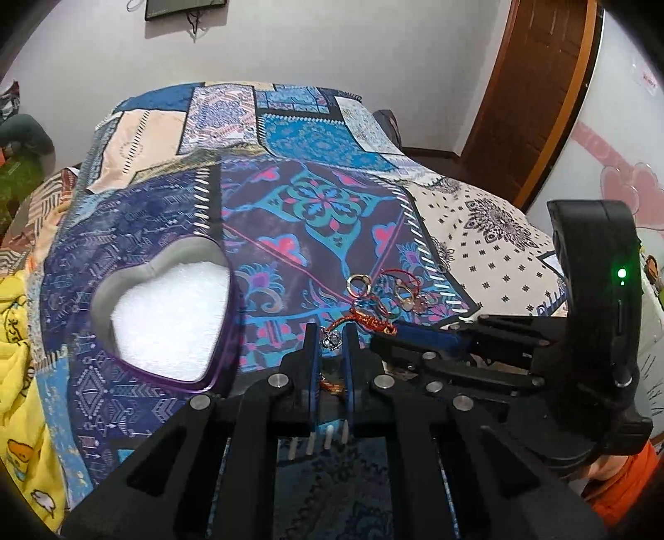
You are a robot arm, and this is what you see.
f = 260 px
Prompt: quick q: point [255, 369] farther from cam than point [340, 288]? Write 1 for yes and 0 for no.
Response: 0

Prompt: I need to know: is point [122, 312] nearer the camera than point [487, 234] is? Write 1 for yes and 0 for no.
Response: 1

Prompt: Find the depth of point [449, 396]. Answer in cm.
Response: 6.9

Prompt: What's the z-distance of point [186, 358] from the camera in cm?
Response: 10.8

